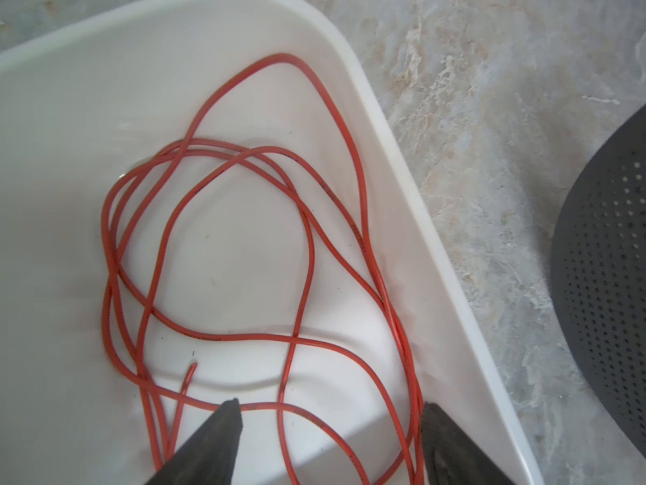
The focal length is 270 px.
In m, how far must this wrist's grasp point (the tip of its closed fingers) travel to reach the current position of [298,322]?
0.064

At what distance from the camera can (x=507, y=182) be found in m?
0.169

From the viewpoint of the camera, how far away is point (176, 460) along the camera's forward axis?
62mm

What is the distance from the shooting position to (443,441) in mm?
73

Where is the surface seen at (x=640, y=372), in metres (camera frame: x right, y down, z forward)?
(0.153, 0.058, 0.122)

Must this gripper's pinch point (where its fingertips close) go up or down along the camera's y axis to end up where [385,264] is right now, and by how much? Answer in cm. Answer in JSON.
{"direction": "up", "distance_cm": 4.5}

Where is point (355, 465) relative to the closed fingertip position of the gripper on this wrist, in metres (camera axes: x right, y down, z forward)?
(0.016, 0.057, 0.050)

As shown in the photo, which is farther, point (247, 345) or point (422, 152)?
point (422, 152)

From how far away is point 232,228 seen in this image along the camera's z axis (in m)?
0.156

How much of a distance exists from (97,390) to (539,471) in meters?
0.249

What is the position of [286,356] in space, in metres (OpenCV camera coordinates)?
(-0.020, 0.060, 0.149)

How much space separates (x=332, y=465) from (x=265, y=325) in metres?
0.082

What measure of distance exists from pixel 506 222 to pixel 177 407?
0.706ft

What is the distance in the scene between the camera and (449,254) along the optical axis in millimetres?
162

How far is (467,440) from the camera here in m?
0.067

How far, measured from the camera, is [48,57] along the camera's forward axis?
0.106 meters

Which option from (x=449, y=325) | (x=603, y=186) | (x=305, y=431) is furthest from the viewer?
(x=305, y=431)

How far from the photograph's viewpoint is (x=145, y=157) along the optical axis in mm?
158

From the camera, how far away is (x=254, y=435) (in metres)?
0.143

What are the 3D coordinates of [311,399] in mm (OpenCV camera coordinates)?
(-6, 82, 146)

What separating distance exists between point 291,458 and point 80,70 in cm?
19.2

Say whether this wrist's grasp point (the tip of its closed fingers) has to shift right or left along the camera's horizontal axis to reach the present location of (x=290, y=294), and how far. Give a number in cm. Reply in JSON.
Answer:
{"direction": "left", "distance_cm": 2.0}

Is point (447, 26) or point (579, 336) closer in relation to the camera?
point (579, 336)

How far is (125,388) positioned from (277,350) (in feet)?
0.257

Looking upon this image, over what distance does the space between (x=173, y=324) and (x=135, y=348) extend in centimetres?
2.2

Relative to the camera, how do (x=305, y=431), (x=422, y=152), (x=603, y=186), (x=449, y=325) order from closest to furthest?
1. (x=449, y=325)
2. (x=603, y=186)
3. (x=305, y=431)
4. (x=422, y=152)

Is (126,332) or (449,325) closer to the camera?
(449,325)
